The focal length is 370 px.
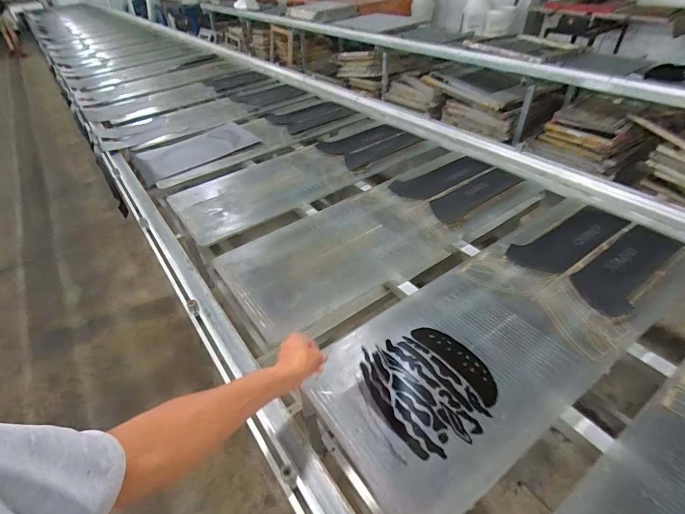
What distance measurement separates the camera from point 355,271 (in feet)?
3.450

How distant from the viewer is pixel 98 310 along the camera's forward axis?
181.0cm

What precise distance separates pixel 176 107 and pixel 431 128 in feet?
4.848

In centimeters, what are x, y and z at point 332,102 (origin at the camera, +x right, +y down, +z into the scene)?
(-6.7, -88.5, 210.9)

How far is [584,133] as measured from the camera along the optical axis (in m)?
2.164

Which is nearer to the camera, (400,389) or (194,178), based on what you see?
(400,389)

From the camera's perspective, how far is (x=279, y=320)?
3.053 ft

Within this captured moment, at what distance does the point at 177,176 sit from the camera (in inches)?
57.55

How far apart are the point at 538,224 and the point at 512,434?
68.3 cm

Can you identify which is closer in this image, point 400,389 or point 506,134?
point 400,389

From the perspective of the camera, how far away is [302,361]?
0.612 m

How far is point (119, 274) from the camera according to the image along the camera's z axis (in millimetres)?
2072

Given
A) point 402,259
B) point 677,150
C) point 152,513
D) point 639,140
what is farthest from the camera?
point 639,140

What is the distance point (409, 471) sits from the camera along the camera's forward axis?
0.650m

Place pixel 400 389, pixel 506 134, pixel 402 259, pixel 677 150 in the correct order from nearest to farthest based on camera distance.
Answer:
pixel 400 389
pixel 402 259
pixel 677 150
pixel 506 134

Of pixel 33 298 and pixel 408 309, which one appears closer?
pixel 408 309

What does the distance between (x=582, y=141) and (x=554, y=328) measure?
5.813 feet

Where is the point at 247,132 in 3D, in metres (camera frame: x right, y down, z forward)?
(-0.465, -0.597, 1.746)

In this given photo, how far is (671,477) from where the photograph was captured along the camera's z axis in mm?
624

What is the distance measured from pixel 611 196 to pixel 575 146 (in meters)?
1.154

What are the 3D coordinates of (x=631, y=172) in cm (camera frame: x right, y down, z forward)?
(163.2, -47.9, 219.6)

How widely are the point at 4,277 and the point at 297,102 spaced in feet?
6.602

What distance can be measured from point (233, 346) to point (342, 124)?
1348mm
